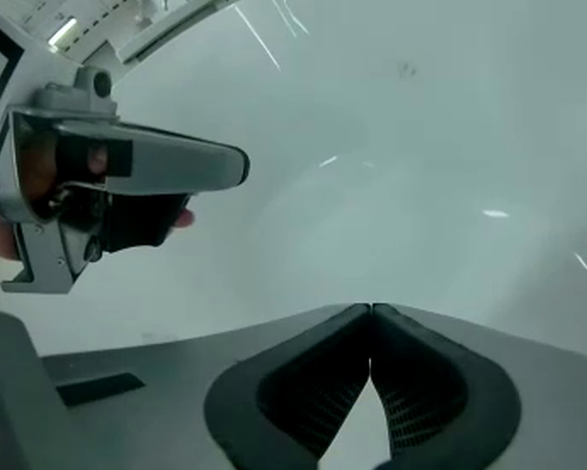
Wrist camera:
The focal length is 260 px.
The spot at pixel (x=364, y=0) appears at a camera distance of 28.0 centimeters.
Measured from the camera, the spot at pixel (x=242, y=200) is 76.2 centimeters away.
Checking the spot at pixel (x=278, y=147) against the spot at pixel (x=426, y=7), the farther from the camera turns out to be the spot at pixel (x=278, y=147).
The distance between the camera and the spot at pixel (x=416, y=33) comes out to 25.2 centimeters.
From the lens, the spot at pixel (x=373, y=46) is about 33.3 centimeters away.
